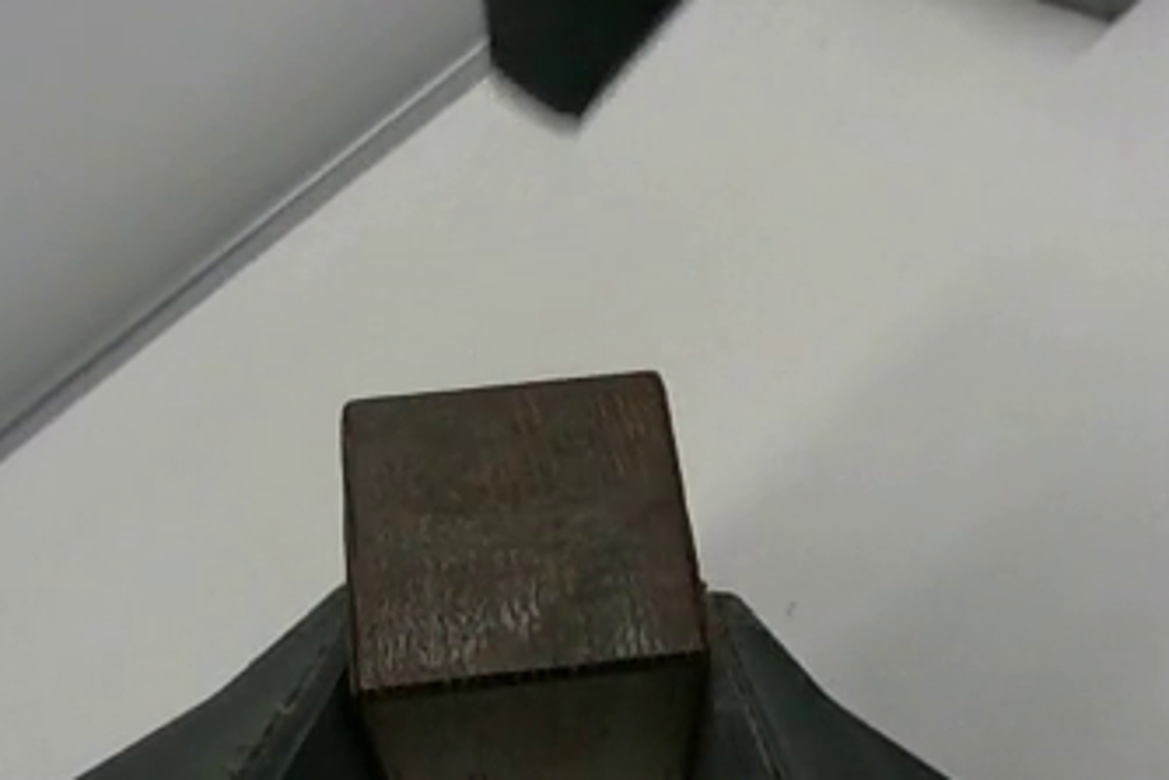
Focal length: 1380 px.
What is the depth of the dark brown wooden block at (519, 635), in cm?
12.1
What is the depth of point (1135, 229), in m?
0.492
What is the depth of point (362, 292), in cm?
62.2
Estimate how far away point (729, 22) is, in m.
0.646
